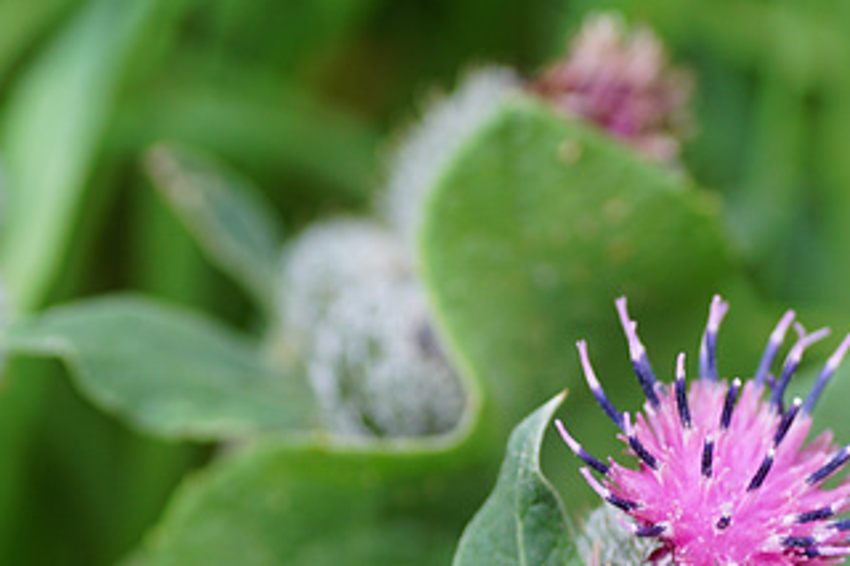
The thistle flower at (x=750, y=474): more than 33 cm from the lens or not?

no

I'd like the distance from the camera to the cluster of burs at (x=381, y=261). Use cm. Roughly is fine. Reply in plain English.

29 cm.

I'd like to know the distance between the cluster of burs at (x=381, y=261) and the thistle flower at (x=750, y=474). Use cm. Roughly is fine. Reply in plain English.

9 cm

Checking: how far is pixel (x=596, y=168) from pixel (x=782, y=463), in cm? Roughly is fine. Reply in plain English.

Roughly 6 cm.

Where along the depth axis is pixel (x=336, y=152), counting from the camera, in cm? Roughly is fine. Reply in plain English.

Its depth is about 36 cm.

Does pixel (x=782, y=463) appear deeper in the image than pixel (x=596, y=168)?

no

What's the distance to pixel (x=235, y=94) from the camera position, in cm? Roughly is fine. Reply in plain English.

35 cm from the camera.

